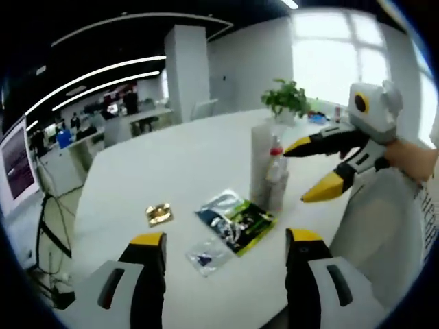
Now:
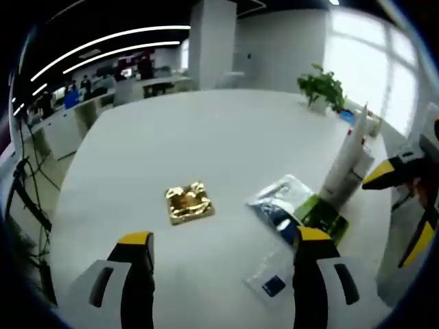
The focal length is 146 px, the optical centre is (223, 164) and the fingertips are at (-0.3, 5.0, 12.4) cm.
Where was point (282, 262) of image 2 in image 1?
[212, 244]
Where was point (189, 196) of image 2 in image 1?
[159, 211]
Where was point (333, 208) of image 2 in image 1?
[261, 209]
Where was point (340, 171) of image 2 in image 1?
[254, 180]
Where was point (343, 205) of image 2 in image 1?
[270, 205]
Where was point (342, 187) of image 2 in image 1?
[262, 191]
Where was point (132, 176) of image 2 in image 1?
[126, 202]
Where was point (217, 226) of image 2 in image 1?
[174, 226]
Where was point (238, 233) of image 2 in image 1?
[186, 228]
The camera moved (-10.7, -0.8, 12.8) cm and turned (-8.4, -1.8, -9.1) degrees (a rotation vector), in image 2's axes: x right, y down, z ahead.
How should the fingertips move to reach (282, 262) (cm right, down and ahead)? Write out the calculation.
Match in image 1: (212, 244)
Lens distortion: too large to triangulate
Depth by eye: about 13.8 cm
Right of the camera: about 7.3 cm
Down from the camera: about 12.0 cm
Offset = (right, down, depth) - fingertips = (7.3, 12.0, 13.8) - (-0.3, 5.0, 12.4) = (7.6, 7.0, 1.4) cm
Would the fingertips close on that exact spot? no
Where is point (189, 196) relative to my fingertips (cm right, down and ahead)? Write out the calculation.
Match in image 1: (159, 211)
Lens distortion: too large to triangulate
Depth by eye: about 21.5 cm
Right of the camera: about -5.2 cm
Down from the camera: about 5.0 cm
Offset = (right, down, depth) - fingertips = (-5.2, 5.0, 21.5) - (-0.3, 5.0, 12.4) = (-4.9, 0.0, 9.1) cm
Would the fingertips close on that exact spot? no
